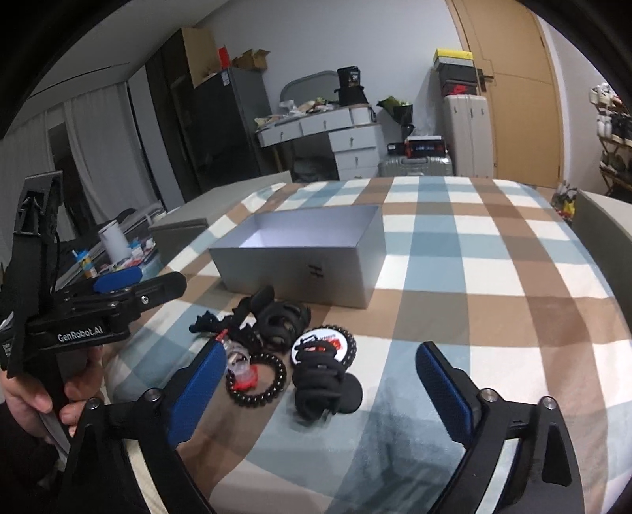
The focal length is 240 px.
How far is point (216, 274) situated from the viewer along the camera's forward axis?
345 mm

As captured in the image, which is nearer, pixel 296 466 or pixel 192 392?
pixel 192 392

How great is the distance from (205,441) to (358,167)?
5.971ft

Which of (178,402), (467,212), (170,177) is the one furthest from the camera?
(170,177)

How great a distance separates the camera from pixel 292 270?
0.224 metres

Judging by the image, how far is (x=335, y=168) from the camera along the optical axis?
76.03 inches

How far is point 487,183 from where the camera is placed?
43.5cm

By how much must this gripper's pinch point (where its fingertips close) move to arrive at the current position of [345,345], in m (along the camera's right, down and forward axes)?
(0.016, 0.017, 0.046)

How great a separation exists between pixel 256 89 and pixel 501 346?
8.242 ft

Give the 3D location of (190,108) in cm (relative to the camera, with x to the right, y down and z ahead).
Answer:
(-134.2, -168.7, 179.3)

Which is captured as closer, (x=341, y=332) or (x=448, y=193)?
(x=341, y=332)

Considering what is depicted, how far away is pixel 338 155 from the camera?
1.659m

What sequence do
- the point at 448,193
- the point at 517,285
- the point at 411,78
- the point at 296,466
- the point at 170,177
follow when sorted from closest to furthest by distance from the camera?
the point at 296,466
the point at 517,285
the point at 448,193
the point at 411,78
the point at 170,177

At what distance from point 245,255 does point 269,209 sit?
35.9 centimetres

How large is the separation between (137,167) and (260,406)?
366.1 cm

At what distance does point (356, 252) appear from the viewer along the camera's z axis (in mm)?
185

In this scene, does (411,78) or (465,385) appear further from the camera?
(411,78)

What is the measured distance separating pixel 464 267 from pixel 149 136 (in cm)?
341.5

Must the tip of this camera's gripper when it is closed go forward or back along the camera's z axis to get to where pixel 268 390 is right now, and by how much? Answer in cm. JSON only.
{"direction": "forward", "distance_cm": 3.0}

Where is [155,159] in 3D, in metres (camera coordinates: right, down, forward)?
(-2.107, -1.438, 2.283)

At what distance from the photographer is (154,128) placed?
2011 mm

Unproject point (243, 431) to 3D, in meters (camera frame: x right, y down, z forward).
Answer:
(-0.056, 0.110, 0.139)

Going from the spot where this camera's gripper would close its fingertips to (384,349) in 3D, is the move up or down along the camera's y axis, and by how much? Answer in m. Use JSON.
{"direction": "down", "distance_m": 0.021}

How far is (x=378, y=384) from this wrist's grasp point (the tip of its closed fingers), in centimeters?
5.9

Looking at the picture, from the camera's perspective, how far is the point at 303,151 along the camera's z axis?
2139mm

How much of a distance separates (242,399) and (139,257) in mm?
1020

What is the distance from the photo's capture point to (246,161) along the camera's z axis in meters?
1.919
